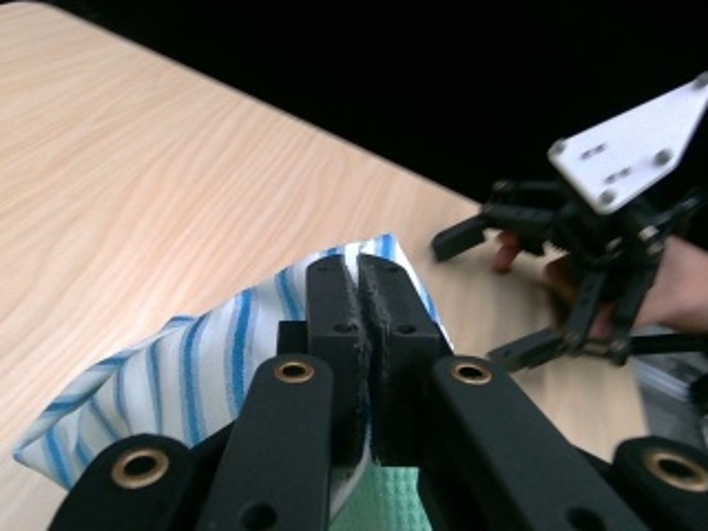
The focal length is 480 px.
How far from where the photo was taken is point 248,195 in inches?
13.44

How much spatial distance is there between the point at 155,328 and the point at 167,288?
1.11 inches

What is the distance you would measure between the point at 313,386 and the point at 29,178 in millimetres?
294

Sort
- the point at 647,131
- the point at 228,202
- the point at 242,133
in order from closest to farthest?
1. the point at 647,131
2. the point at 228,202
3. the point at 242,133

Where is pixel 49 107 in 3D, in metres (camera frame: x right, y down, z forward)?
(-0.222, -0.116, 0.329)

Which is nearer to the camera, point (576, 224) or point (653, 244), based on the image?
point (653, 244)

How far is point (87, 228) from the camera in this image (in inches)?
10.55

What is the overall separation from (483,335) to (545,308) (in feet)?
0.247

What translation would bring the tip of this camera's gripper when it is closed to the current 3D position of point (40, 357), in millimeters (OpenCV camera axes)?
(-143, 35, 94)

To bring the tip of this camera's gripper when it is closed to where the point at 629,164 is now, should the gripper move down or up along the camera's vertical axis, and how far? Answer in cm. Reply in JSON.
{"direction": "up", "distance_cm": 6.1}

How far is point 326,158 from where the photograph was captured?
412 millimetres

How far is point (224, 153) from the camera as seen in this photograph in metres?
0.366

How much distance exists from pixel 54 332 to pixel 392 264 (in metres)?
0.186

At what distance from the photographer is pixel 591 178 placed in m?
0.274

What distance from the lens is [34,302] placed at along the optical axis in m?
0.224

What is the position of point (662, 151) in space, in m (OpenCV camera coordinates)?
(0.157, -0.058, 0.260)

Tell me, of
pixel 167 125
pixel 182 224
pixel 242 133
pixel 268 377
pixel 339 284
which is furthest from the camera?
pixel 242 133

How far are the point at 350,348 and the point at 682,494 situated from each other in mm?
46

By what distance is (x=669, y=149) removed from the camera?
26.0 centimetres

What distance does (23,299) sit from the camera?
0.731ft

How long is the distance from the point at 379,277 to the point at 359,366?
27mm

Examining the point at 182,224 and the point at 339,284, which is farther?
the point at 182,224

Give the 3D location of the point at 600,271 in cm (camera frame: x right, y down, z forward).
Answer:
(14.7, 0.3, 30.1)

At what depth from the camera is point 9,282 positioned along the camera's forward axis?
0.227 m

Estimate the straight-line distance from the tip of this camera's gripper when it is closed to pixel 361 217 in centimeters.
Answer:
26.3

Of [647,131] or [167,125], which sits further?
[167,125]

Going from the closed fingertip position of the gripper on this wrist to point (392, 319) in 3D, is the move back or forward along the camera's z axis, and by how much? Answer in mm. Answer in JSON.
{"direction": "back", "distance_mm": 28}
